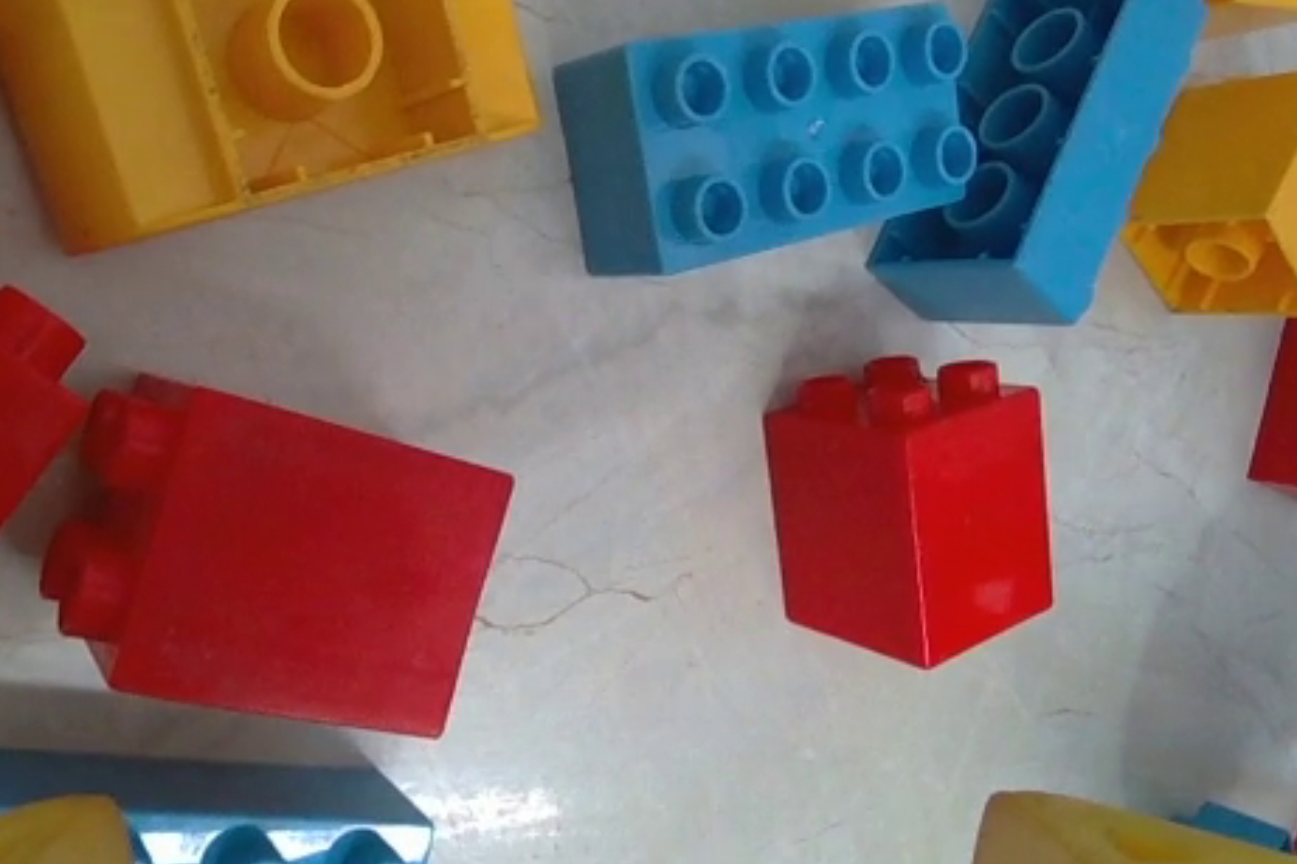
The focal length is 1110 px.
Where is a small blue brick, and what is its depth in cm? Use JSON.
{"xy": [721, 144], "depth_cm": 15.5}
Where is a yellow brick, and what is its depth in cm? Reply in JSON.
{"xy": [1267, 178], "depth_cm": 21.0}
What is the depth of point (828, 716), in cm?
20.6
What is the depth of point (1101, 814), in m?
0.083
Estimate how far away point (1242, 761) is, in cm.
28.5
